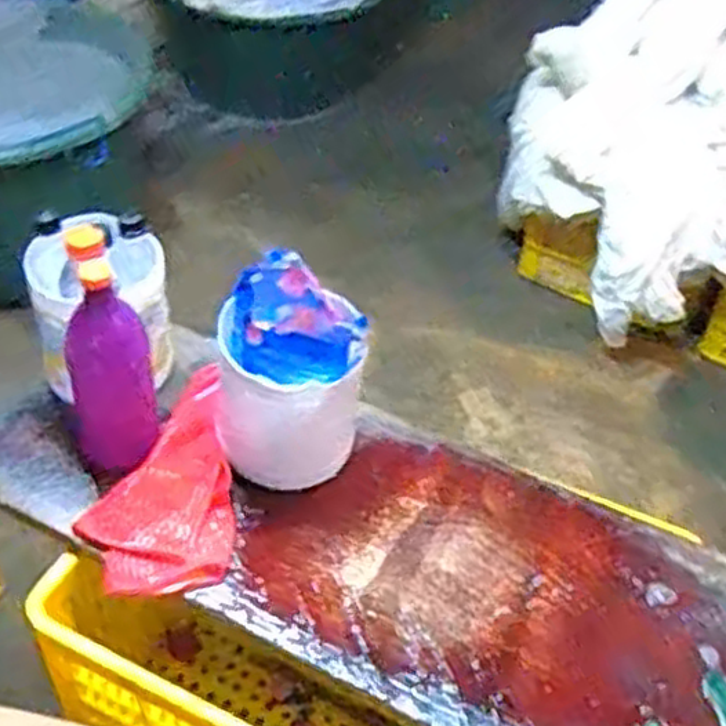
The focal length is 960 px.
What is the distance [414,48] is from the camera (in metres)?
2.776

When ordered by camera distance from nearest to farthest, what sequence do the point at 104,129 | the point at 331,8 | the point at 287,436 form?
the point at 287,436
the point at 104,129
the point at 331,8

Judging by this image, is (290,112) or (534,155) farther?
(290,112)

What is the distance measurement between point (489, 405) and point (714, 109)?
681mm

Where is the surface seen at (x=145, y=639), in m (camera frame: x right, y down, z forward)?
(-0.273, 0.347, 1.185)

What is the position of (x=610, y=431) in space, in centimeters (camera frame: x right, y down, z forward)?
(48.4, 13.6, 193.8)

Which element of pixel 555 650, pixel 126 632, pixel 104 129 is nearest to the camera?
pixel 555 650

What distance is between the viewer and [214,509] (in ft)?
3.273

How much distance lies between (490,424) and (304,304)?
0.997 m

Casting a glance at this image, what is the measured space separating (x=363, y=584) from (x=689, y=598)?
0.318 metres

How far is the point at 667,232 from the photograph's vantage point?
190.7 cm

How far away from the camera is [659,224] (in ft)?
6.290

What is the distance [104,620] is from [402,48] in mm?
2060

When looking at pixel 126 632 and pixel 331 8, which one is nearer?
pixel 126 632

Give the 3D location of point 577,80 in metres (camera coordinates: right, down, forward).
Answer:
(0.425, -0.564, 1.966)

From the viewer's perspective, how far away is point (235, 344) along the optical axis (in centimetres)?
94.2

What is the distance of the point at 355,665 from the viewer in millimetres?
893

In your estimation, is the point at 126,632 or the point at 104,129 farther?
the point at 104,129

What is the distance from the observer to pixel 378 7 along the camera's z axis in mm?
2720

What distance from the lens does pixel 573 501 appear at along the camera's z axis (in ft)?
3.475

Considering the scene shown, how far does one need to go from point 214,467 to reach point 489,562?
306 mm

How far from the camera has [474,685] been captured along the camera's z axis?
0.885 meters

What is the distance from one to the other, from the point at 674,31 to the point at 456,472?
1135 millimetres
